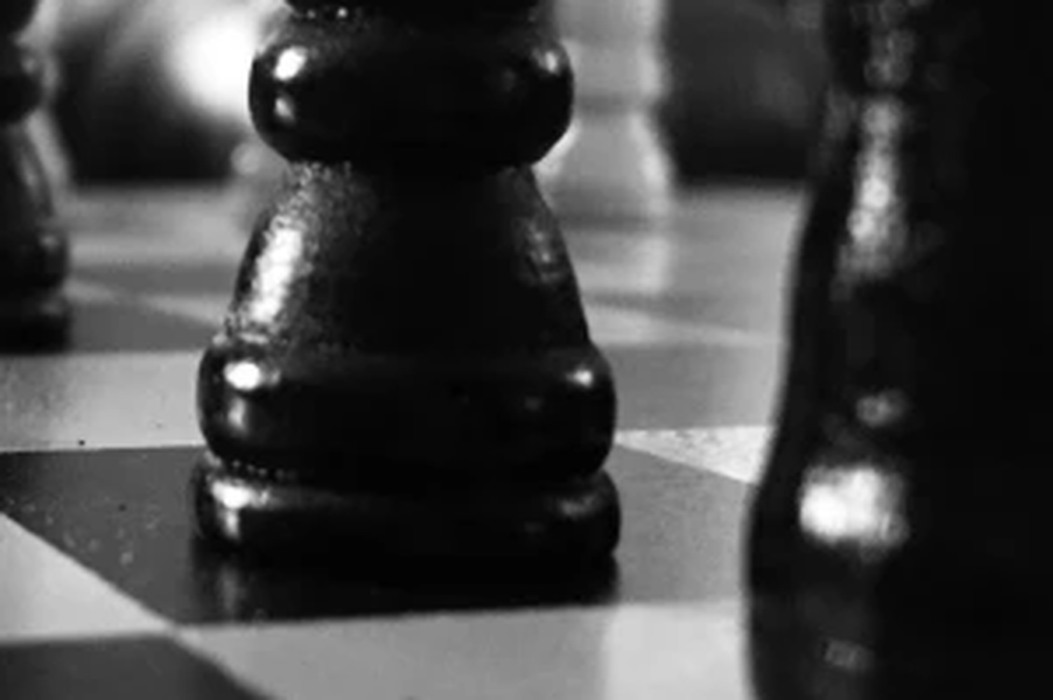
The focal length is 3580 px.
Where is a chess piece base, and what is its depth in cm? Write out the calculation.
Position in the image: (414, 523)
Edges: (197, 512), (617, 537)
Size in the image = sqrt((617 - 197)**2 + (537 - 512)**2) = 421 px
True size ~ 1.9 cm
Depth = focal length * true size / size in the image = 3580 * 1.9 / 421 = 16.2 cm
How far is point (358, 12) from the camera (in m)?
0.162
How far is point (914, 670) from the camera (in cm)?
13.3
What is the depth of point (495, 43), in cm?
16.1
